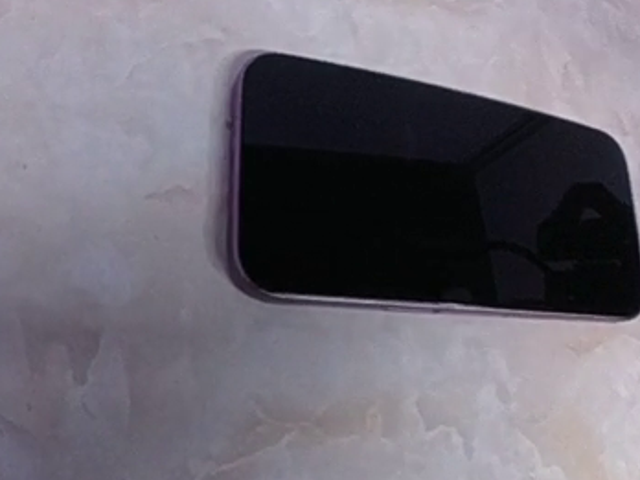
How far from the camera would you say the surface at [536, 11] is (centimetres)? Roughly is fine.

24 centimetres

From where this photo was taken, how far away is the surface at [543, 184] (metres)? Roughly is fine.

0.21 metres

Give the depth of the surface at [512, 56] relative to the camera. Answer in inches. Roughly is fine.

9 inches

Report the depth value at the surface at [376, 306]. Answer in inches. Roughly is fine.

7 inches

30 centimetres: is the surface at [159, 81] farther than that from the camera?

no

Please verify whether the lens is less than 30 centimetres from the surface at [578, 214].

yes

